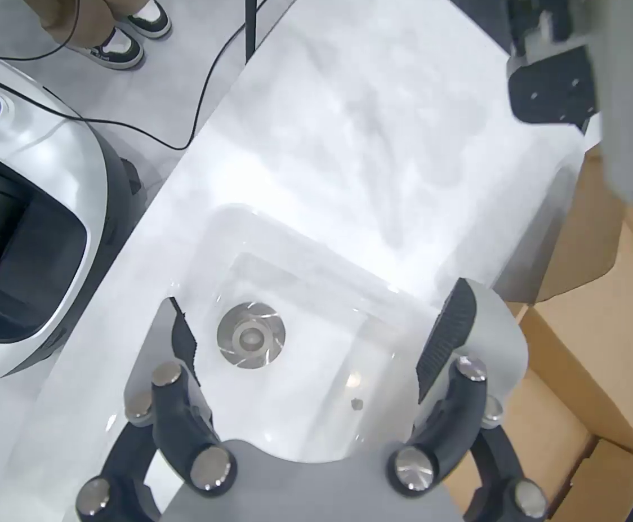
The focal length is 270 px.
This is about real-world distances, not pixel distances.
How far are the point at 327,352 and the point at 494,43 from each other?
40.1 centimetres

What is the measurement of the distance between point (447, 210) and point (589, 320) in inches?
6.85

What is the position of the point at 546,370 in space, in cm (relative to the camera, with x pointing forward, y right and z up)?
(27.3, 25.5, -12.3)

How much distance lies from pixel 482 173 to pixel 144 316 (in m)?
0.352

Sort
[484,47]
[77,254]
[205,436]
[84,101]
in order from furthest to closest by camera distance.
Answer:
[84,101] → [77,254] → [484,47] → [205,436]

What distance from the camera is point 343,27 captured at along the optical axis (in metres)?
0.253

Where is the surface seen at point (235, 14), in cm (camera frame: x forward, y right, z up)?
(86.3, -26.9, 80.7)

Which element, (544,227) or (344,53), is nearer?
(344,53)

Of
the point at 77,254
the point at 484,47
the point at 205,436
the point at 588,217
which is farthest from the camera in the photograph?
the point at 77,254

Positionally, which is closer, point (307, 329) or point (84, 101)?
point (307, 329)

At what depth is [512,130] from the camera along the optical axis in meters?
0.293

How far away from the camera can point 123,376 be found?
21.2 cm

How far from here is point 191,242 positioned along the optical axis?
0.223m

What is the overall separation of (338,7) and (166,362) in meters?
0.333

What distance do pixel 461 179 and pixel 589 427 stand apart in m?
0.366

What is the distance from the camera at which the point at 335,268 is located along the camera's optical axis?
0.805 feet

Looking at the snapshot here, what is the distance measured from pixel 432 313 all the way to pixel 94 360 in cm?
29.8

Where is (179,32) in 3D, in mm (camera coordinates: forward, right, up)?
(821, -427, 711)

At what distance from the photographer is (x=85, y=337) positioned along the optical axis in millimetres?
206

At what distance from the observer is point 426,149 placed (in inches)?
10.50

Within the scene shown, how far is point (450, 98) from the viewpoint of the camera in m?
0.275

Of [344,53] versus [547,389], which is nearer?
[344,53]

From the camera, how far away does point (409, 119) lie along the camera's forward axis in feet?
0.866
